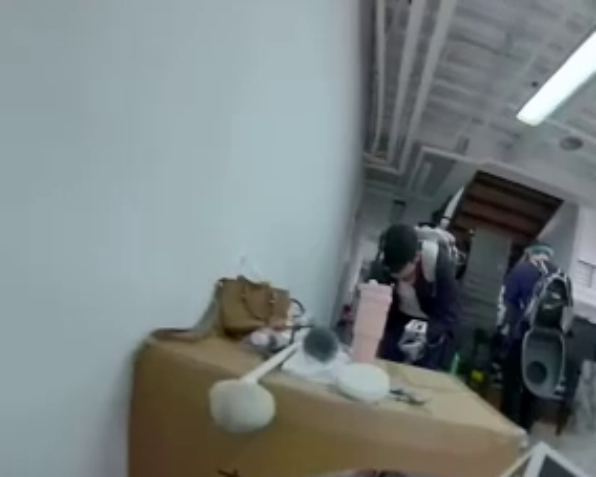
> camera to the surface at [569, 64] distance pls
~1468 millimetres.
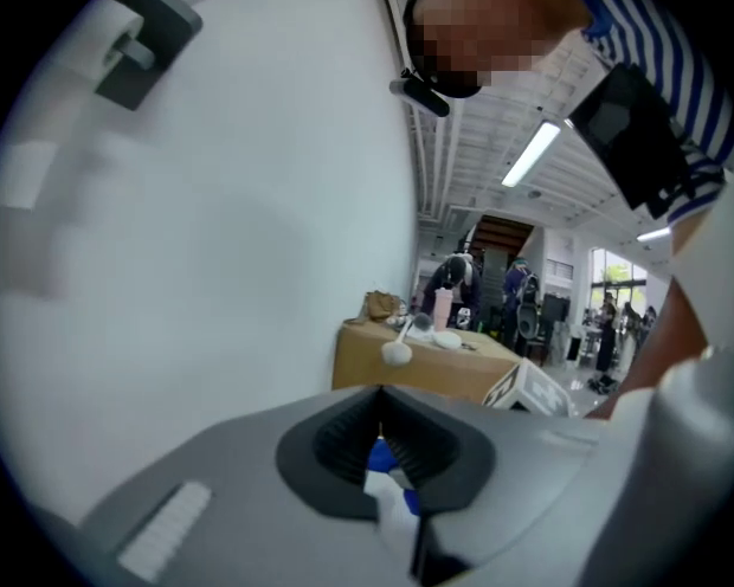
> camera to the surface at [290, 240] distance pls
~455 millimetres.
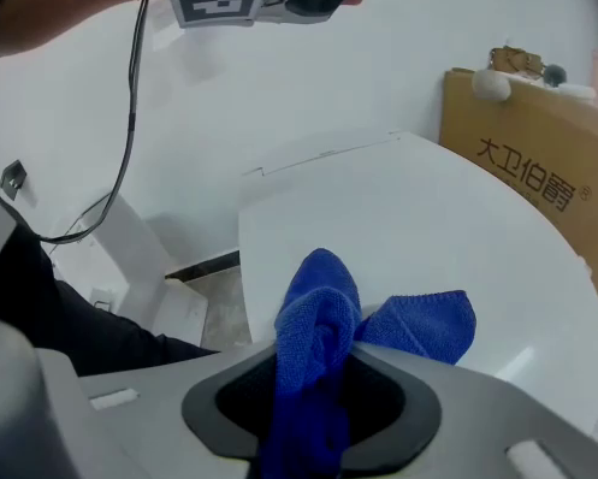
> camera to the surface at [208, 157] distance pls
~628 millimetres.
